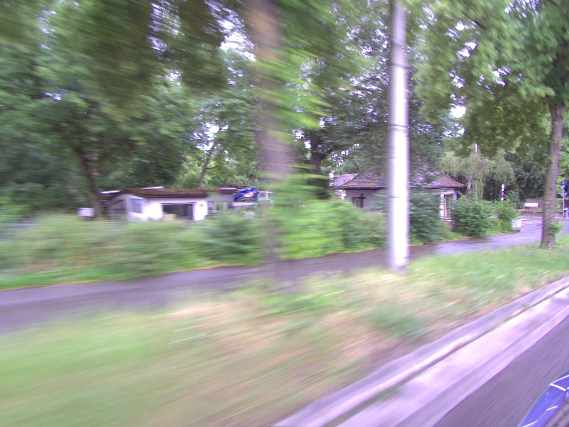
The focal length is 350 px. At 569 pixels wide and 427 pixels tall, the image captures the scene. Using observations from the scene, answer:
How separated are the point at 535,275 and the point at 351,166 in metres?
58.6

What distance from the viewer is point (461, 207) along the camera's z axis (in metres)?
16.7

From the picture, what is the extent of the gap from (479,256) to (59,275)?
30.0 feet

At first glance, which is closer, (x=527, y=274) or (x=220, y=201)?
(x=527, y=274)

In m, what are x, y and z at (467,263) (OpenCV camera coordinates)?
(3.76, 0.99, 7.36)

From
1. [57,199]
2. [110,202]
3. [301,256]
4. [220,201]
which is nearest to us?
[301,256]

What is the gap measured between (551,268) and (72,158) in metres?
22.6

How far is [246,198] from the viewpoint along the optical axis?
1455 inches

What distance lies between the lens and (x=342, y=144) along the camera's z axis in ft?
70.3

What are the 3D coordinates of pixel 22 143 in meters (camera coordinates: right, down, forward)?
(-14.37, -3.68, 19.06)

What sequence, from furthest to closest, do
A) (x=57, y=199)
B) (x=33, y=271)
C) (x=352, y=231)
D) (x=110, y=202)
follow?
(x=110, y=202)
(x=57, y=199)
(x=352, y=231)
(x=33, y=271)

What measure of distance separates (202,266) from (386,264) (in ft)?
12.4

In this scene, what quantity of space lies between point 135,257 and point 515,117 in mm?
14182

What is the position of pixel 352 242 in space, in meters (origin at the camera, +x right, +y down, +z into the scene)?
(2.05, 0.86, 10.78)

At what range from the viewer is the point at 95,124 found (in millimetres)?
13717

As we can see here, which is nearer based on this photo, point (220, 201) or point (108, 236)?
point (108, 236)

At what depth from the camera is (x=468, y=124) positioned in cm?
1503

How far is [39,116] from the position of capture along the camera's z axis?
1386cm

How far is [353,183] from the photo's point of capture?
1189 inches

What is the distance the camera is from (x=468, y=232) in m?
16.8

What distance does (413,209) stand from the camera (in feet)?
43.2

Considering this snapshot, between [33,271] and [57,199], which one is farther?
[57,199]

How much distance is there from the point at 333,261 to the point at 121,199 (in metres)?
16.1
